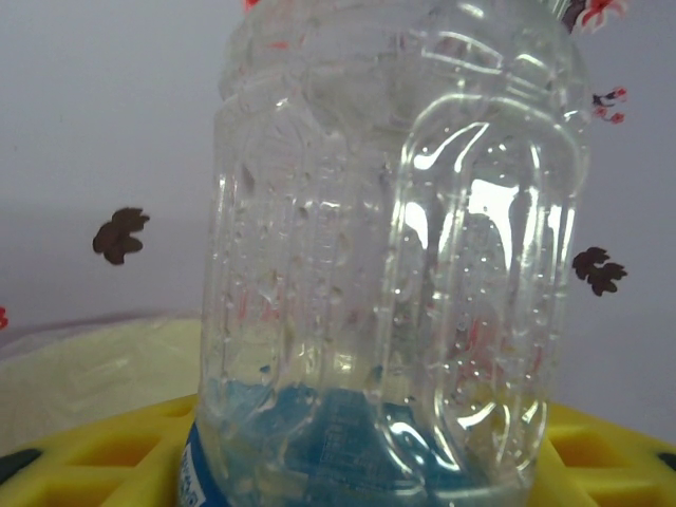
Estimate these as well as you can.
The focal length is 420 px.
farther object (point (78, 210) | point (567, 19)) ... Point (567, 19).
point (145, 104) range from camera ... 25.3 cm.
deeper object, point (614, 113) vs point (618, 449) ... Point (614, 113).
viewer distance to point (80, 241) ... 26.0 cm.
